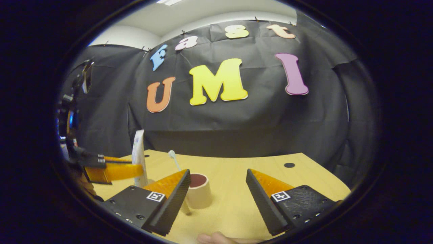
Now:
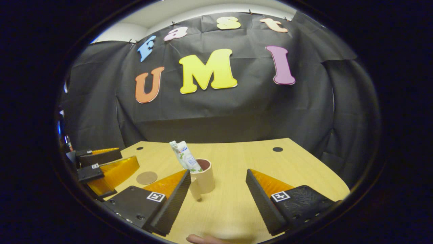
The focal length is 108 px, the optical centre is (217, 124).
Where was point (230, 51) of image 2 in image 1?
[239, 60]
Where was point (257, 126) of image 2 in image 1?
[269, 141]
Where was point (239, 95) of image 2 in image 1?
[249, 108]
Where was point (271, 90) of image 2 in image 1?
[283, 102]
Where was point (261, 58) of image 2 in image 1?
[272, 67]
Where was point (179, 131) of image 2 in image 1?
[188, 143]
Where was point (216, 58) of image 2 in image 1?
[226, 69]
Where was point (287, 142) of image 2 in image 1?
[300, 157]
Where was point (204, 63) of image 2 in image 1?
[214, 73]
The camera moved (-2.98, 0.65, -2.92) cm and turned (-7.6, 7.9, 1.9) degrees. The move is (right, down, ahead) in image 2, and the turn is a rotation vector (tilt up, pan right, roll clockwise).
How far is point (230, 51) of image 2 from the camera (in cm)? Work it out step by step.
Match in image 1: (239, 60)
Lens distortion: too large to triangulate
Estimated depth ≈ 51.7 cm
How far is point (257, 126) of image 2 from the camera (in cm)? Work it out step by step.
Match in image 1: (269, 141)
Lens distortion: too large to triangulate
Estimated depth ≈ 57.9 cm
